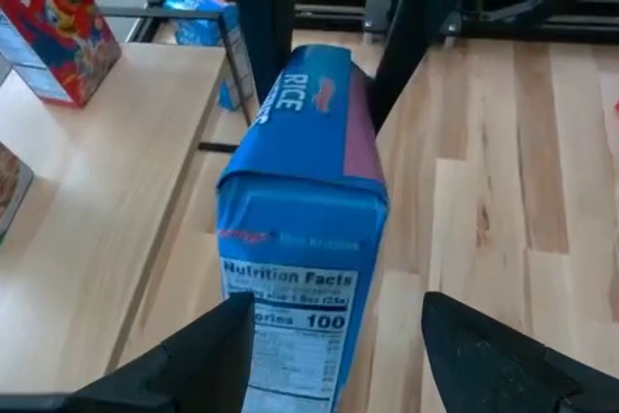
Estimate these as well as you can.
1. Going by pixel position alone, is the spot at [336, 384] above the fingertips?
no
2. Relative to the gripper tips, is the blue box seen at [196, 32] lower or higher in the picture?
higher
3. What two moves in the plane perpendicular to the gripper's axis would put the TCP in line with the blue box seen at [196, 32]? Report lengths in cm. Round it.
13 to the left; 11 up
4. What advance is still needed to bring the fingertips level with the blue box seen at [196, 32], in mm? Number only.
398
